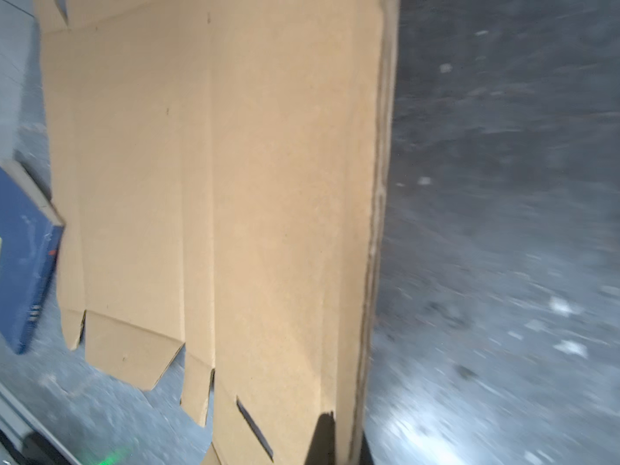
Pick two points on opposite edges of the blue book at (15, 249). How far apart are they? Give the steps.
True size ≈ 19.2 cm
Edge pixels: (0, 333), (29, 176)
Apparent size = √((29 − 0)² + (333 − 176)²) = 160 px
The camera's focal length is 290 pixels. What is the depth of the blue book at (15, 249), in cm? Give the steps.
Depth = focal length × true size / apparent size = 290 × 19.2 / 160 = 34.8 cm
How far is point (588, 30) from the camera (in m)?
0.166
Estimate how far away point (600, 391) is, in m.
0.174
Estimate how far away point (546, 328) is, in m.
0.181
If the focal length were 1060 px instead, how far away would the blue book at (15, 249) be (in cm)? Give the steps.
Depth = focal length × true size / apparent size = 1060 × 19.2 / 160 = 127.2 cm
